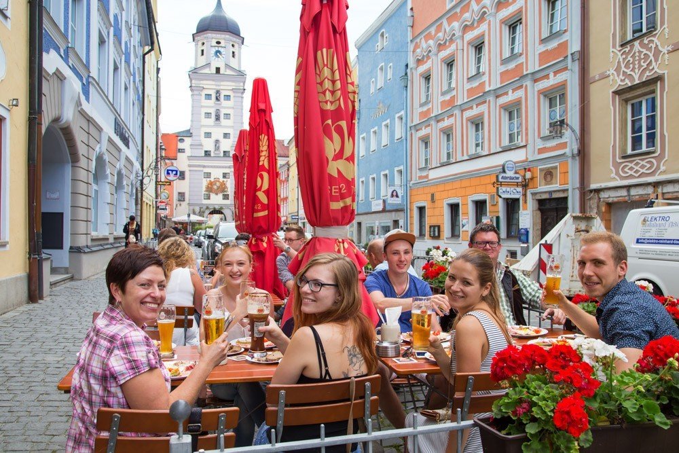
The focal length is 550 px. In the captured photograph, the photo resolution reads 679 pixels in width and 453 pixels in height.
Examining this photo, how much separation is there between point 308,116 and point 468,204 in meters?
18.2

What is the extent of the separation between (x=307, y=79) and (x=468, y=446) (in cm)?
301

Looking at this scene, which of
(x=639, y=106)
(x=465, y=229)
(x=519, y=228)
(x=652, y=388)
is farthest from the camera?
(x=465, y=229)

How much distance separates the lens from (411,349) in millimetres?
3670

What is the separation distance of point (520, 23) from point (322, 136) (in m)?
17.4

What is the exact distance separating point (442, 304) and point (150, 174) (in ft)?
113

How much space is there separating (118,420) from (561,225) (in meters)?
11.4

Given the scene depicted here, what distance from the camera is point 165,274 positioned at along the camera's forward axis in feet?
8.48

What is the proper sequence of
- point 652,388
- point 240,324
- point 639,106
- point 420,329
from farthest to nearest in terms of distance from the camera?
point 639,106 > point 240,324 > point 420,329 > point 652,388

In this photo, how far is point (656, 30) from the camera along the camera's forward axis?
44.7 feet

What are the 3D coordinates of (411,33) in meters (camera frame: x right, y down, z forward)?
(3.56, -9.59, 27.33)

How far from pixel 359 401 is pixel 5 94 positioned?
909 cm

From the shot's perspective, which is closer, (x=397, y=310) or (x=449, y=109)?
(x=397, y=310)

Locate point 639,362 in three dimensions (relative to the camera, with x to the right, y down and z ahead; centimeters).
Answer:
(111, 50, 202)

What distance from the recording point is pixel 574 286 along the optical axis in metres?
10.3

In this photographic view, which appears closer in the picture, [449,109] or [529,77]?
[529,77]

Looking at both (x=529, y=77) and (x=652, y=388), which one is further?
(x=529, y=77)

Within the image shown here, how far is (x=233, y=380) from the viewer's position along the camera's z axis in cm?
292

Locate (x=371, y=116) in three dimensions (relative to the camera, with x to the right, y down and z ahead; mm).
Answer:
(1944, -6774, 33844)

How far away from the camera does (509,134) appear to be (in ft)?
65.1

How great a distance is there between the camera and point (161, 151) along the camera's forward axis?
178ft

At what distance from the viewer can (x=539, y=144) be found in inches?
699

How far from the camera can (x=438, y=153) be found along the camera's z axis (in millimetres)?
24422
